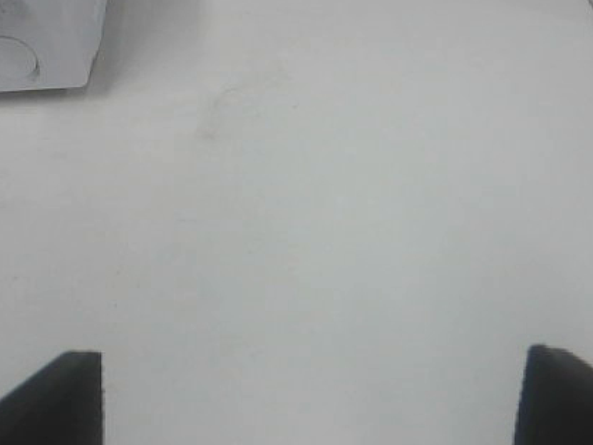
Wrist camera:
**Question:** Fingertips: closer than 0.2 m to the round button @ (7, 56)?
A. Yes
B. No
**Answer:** B

